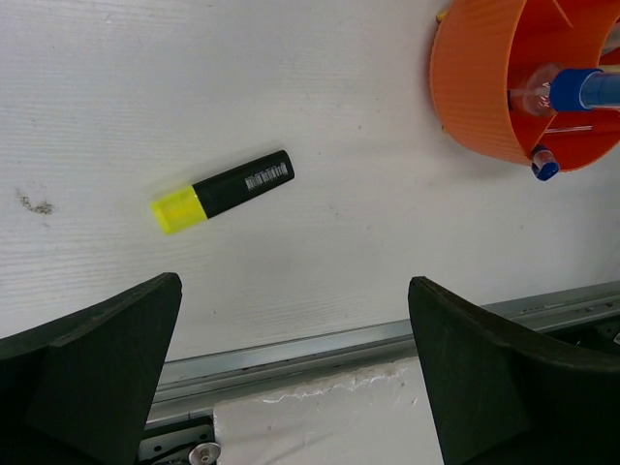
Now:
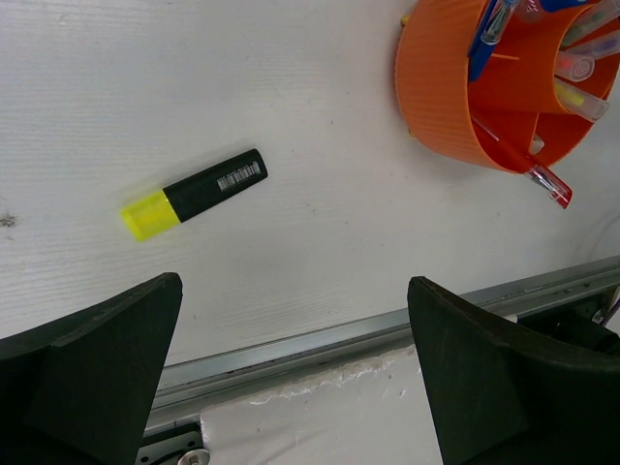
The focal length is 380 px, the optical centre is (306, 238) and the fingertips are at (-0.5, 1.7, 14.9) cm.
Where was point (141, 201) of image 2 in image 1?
[172, 195]
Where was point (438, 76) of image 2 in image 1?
[473, 73]
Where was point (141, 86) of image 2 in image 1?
[178, 84]
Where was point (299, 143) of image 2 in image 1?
[327, 146]
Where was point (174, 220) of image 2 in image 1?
[201, 215]
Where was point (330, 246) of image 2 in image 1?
[351, 250]
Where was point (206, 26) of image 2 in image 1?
[244, 28]
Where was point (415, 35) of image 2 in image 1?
[451, 31]
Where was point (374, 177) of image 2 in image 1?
[400, 181]
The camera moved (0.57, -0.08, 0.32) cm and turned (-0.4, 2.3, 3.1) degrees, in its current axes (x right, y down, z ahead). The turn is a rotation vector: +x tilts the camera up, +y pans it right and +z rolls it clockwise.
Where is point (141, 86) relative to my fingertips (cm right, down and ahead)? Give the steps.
In image 1: (178, 84)
Lens distortion: small
Corrected for the turn = (178, 84) rotated by (0.4, -2.3, -3.1) degrees = (152, 86)
Disparity in x = 152 - 141 = 11 px
Pixels from centre = 152 - 306 = -154 px
Depth = (focal length * move right - pixels from centre * move ahead) / disparity = (380 * 0.57 - (-154) * 0.32) / 11 = (216.6 - (-49.28)) / 11 = 265.88 / 11 = 24.2 cm
Right of the camera: about -10.6 cm
Down from the camera: about -9.8 cm
Offset = (right, down, depth) - fingertips = (-10.6, -9.8, 24.2) - (-0.5, 1.7, 14.9) = (-10.1, -11.5, 9.3) cm
Would closing now pinch that exact spot? no
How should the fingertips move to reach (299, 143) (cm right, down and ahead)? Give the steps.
In image 1: (327, 146)
Lens distortion: small
Corrected for the turn = (327, 146) rotated by (0.4, -2.3, -3.1) degrees = (307, 143)
Disparity in x = 307 - 299 = 8 px, too small to triangulate
Depth by eye: about 29.6 cm
Right of the camera = (x - centre x) * depth / focal length = (299 - 306) * 29.6 / 380 = -0.5 cm
Down from the camera = (y - centre y) * depth / focal length = (143 - 238) * 29.6 / 380 = -7.4 cm
Offset = (right, down, depth) - fingertips = (-0.5, -7.4, 29.6) - (-0.5, 1.7, 14.9) = (0.0, -9.1, 14.7) cm
Would closing now pinch that exact spot? no
